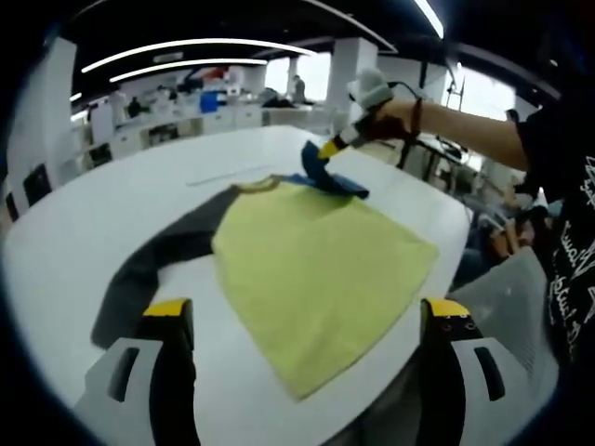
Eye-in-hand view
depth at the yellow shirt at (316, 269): 11.3 in
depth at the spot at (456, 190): 60.7 in
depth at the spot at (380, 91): 10.3 in
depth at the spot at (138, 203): 14.5 in
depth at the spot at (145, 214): 13.5 in
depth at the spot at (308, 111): 99.5 in
